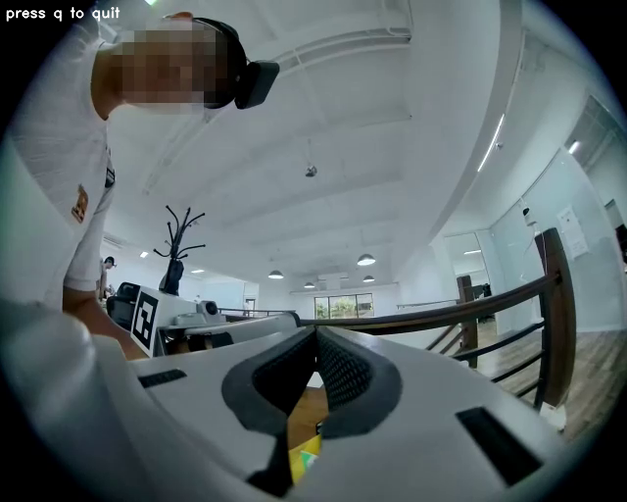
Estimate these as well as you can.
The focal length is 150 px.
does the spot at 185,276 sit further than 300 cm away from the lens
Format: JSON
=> {"estimate": true}
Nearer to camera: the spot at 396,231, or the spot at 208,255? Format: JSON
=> {"estimate": "spot at 396,231"}
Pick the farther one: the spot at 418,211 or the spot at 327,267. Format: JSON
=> {"estimate": "spot at 327,267"}
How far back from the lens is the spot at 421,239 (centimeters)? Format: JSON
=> {"estimate_cm": 299}
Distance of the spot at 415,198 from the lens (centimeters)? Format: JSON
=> {"estimate_cm": 278}
